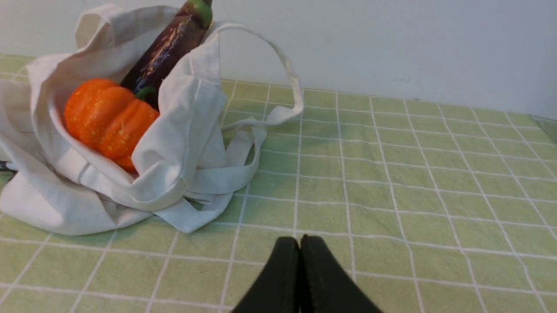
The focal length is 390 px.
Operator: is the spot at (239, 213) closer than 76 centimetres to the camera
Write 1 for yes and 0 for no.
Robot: 1
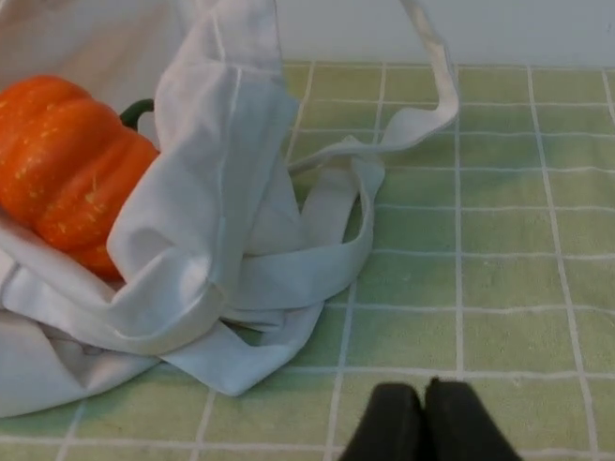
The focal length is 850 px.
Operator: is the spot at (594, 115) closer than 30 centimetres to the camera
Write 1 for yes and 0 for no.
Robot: 0
